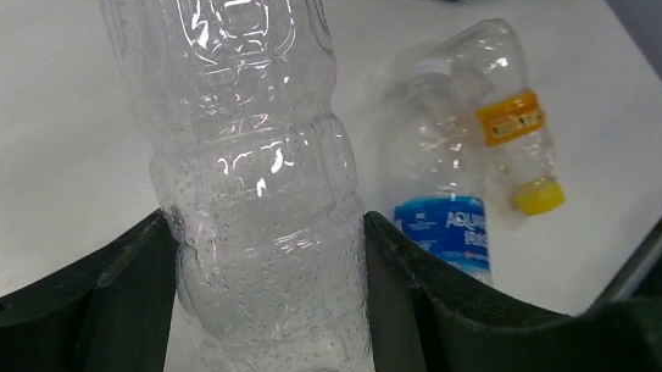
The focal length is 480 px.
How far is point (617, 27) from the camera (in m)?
0.520
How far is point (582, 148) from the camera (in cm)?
43.3
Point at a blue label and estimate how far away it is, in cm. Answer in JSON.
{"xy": [446, 226], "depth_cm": 27.7}
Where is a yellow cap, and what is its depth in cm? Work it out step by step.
Location: (538, 198)
Edges: (534, 181), (544, 213)
Size in the image = √((544 - 534)² + (213 - 181)²) = 34 px
True size ≈ 2.4 cm
Depth = focal length · true size / size in the image = 480 · 2.4 / 34 = 33.9 cm
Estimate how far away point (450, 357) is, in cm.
6.5
